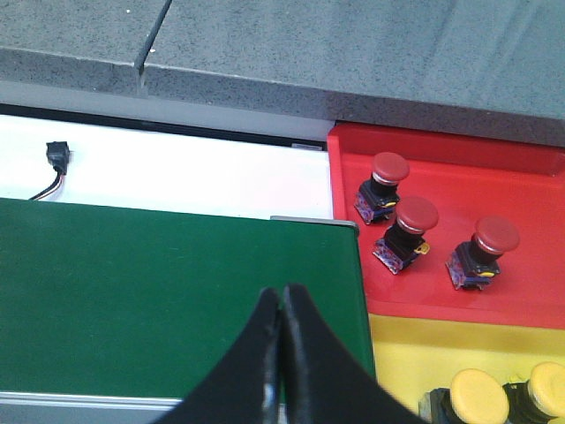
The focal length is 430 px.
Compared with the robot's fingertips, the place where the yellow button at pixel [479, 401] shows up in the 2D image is lower.
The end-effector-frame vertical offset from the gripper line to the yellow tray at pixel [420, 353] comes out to 18.6 cm down.
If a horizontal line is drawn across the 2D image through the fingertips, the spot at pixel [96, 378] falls below it.
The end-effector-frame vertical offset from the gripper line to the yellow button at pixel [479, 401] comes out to 14.9 cm down.
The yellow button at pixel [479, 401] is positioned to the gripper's right.
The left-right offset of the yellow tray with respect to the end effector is 11.8 cm to the right.
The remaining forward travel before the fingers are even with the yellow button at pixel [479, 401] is 12.3 cm.
